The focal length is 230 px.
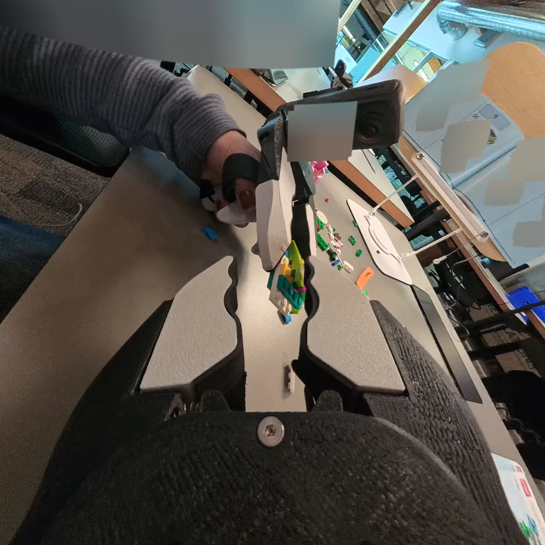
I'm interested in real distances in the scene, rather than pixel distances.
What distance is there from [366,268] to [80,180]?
3.745ft

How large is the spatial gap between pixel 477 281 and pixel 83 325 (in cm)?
202.4

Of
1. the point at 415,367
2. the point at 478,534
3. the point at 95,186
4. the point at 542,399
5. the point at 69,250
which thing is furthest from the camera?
the point at 542,399

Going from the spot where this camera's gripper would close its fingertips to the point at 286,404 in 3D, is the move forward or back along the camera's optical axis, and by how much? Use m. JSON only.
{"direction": "forward", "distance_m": 0.043}

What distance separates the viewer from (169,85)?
0.617 feet

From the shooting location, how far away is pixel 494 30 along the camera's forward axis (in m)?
3.728

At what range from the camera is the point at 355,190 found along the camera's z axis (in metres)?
0.677

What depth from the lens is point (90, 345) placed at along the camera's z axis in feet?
0.424

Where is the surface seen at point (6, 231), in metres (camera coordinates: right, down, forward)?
(-0.278, -0.043, 0.239)

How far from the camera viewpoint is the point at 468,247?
6.199 feet

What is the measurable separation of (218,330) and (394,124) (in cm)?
20.1

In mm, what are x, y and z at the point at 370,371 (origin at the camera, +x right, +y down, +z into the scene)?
(28, 28, 65)

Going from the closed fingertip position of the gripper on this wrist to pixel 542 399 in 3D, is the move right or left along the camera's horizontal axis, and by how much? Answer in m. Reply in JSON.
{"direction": "right", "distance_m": 1.366}

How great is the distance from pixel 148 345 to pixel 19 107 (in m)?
0.268

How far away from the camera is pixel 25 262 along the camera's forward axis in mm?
225

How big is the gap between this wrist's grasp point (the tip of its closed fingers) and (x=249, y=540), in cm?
11.9

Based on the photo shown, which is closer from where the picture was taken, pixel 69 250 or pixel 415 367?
pixel 415 367

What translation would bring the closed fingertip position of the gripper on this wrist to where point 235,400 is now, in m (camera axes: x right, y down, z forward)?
(-0.026, 0.101, 0.019)

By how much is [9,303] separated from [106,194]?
0.137m

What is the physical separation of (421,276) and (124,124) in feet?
2.427

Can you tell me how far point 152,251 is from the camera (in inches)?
7.16

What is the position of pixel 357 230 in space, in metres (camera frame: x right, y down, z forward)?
(0.192, -0.094, 0.515)

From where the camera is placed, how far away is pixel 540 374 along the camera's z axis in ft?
3.778

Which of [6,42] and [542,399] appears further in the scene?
[542,399]

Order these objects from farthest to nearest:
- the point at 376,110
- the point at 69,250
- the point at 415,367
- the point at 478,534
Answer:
1. the point at 376,110
2. the point at 69,250
3. the point at 415,367
4. the point at 478,534

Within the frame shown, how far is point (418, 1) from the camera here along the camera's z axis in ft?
15.936

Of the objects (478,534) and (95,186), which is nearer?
(478,534)
